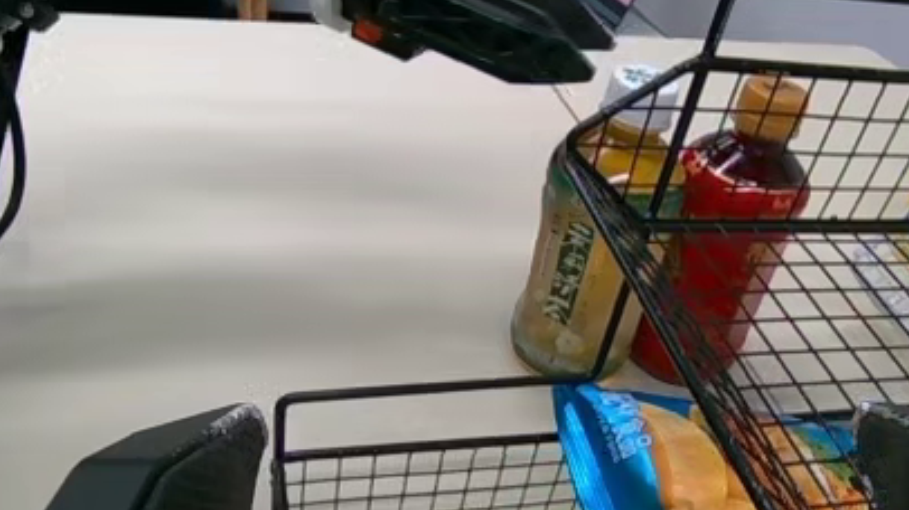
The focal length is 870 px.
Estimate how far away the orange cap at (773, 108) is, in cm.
36.1
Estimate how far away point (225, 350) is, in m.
0.412
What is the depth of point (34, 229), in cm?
45.3
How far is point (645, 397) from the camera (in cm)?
31.1
